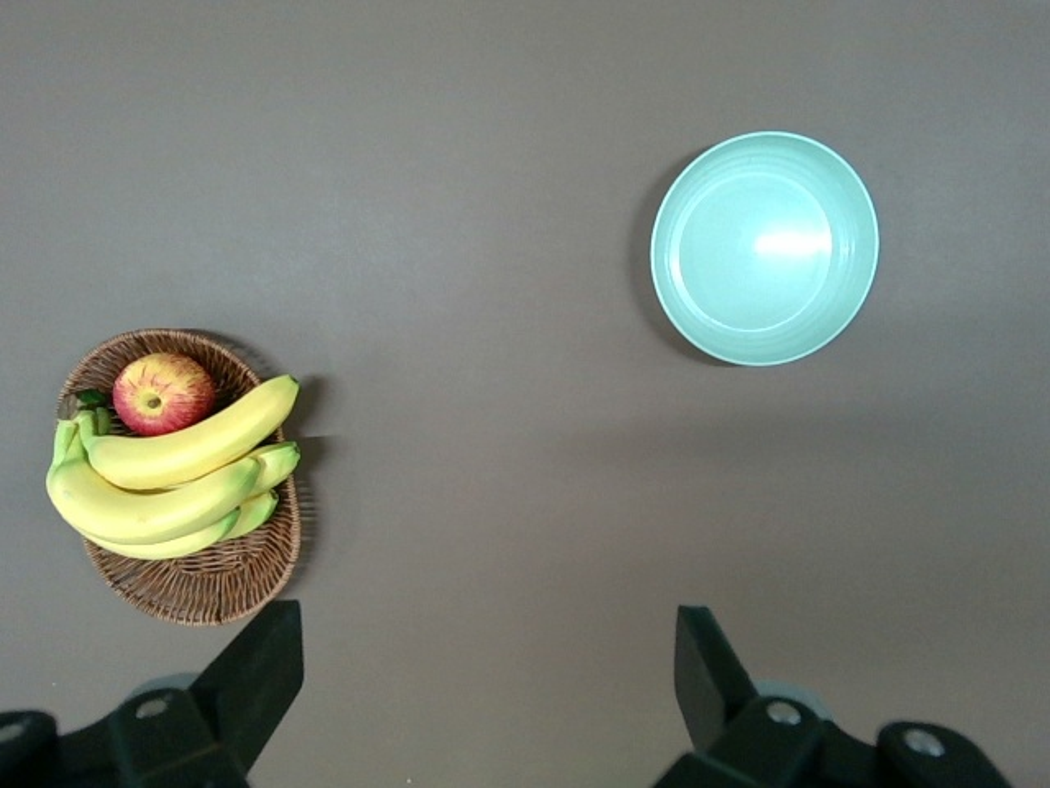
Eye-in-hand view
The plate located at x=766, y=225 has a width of 19.5 cm.
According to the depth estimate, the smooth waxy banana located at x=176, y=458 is 50.5 cm from the camera.
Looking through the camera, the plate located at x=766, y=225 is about 56.3 cm away.
